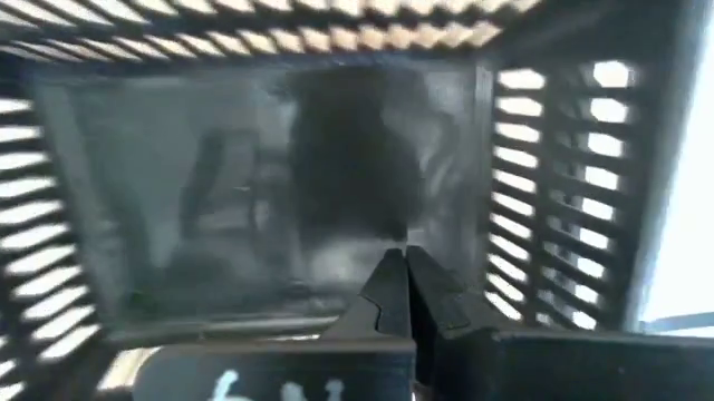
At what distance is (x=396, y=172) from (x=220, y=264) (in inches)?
3.86

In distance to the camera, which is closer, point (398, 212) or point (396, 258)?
point (396, 258)

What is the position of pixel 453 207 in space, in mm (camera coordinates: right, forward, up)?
(45, 178, -2)

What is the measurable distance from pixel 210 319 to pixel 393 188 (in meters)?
0.117

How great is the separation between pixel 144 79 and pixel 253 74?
4.5cm

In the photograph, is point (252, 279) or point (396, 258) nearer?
point (396, 258)

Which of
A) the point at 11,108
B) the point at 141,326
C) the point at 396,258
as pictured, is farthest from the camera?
the point at 141,326

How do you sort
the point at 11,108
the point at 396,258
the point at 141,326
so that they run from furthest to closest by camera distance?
the point at 141,326 > the point at 11,108 > the point at 396,258

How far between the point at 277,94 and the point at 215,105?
26 millimetres

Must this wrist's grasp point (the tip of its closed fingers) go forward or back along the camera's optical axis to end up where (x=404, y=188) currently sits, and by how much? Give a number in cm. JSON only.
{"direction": "forward", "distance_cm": 6.4}

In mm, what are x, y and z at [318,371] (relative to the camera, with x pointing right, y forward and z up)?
(-4, 36, -17)

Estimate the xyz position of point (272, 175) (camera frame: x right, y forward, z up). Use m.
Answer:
(-0.041, 0.166, 0.013)

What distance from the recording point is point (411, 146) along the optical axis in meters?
0.167

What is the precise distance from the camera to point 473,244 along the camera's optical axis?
184 millimetres

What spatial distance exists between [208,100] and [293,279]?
0.094 m

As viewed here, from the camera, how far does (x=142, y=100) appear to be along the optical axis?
0.490 feet

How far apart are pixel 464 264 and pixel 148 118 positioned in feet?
0.533

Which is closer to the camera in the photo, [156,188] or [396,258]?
[396,258]

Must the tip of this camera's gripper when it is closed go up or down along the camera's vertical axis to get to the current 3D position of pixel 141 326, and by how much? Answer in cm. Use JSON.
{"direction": "down", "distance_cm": 4.5}

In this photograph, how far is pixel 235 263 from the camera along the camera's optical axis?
0.590ft

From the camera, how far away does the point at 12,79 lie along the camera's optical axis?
0.139m

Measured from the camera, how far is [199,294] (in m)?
0.182

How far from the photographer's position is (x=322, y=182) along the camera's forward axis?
16.9 cm

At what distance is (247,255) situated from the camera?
0.179 m

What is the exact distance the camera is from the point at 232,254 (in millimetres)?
178

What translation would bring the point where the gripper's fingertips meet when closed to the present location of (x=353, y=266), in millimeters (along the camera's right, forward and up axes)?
(-15, 78, -14)

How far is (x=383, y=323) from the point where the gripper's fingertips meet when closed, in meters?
0.047
